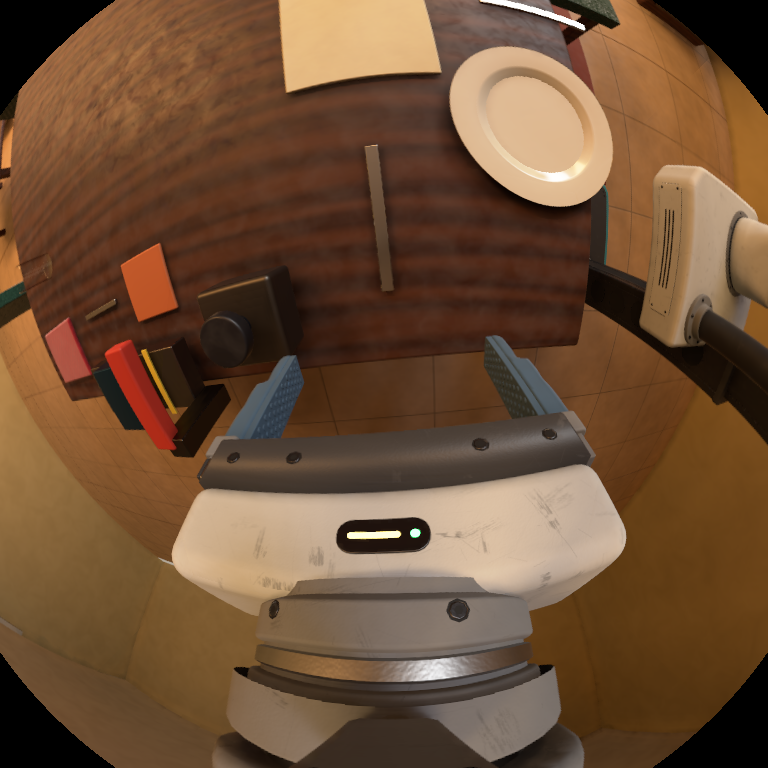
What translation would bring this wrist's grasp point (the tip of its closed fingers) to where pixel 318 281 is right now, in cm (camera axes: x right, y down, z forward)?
(-10.3, -14.1, 23.7)

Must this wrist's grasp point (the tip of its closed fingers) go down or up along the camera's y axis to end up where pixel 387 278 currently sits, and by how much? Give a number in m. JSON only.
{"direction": "up", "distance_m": 0.139}

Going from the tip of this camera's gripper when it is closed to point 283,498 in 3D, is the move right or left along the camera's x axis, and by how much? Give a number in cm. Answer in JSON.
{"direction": "left", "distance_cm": 2.8}

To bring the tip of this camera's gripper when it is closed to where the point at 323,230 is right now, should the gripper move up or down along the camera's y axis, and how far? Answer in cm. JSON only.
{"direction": "up", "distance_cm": 20.6}

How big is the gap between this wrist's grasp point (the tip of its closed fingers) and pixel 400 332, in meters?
0.292

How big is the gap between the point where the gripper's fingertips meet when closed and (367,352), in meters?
0.307

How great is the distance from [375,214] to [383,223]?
0.017m

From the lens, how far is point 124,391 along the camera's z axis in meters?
0.292

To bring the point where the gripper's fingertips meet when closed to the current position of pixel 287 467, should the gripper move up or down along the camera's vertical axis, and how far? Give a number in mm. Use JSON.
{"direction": "down", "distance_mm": 37}

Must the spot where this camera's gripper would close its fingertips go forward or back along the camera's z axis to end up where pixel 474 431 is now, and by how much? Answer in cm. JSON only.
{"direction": "back", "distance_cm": 8.9}

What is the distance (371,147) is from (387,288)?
0.211 metres

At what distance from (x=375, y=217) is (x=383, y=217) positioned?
11mm

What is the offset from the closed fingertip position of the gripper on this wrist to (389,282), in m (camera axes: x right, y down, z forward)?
(0.004, -0.134, 0.231)

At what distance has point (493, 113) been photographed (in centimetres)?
24.5

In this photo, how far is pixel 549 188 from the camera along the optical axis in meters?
0.292

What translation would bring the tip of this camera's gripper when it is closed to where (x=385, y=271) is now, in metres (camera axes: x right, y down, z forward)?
(-0.002, -0.148, 0.222)

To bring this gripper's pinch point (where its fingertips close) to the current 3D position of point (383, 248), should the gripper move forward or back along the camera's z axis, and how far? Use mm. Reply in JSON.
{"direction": "forward", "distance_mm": 203}

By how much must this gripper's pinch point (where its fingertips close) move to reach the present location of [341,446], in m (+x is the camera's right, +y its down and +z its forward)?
(-0.016, 0.031, -0.088)

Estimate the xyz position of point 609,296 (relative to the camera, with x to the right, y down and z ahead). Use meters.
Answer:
(0.586, -0.227, 0.544)

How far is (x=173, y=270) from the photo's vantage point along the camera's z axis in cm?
37.5
